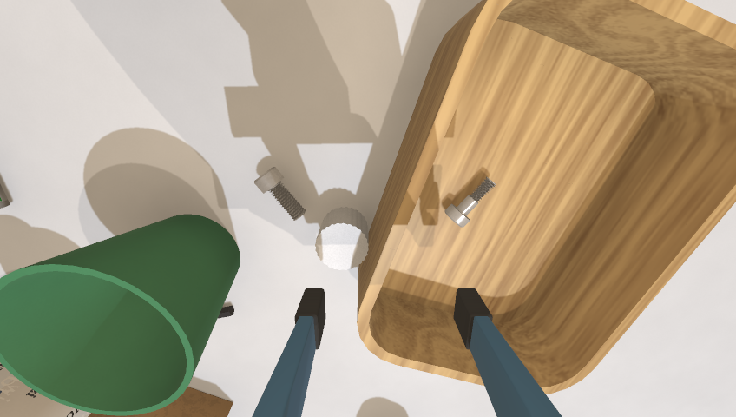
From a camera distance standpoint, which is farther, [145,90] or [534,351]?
[534,351]

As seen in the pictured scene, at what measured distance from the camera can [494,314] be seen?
21.1 cm

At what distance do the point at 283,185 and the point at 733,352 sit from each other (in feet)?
1.264

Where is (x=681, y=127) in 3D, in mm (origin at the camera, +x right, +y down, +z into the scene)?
(165, -43, 147)

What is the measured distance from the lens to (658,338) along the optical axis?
0.225m

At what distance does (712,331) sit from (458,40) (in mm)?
312

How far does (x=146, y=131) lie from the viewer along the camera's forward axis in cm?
16.3

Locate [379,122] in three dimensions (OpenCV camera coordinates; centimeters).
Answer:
(0.7, -5.0, 16.3)

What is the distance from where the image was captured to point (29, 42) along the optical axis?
146 millimetres

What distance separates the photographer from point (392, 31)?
5.78 inches

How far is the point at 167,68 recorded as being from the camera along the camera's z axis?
0.151m

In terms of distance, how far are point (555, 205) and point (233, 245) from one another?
0.693 feet

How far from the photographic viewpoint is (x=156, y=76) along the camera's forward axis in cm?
15.3

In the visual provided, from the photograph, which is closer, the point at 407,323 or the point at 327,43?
the point at 327,43

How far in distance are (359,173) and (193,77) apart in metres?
0.106

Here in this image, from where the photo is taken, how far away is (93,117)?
0.160 m

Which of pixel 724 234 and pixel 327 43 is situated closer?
pixel 327 43
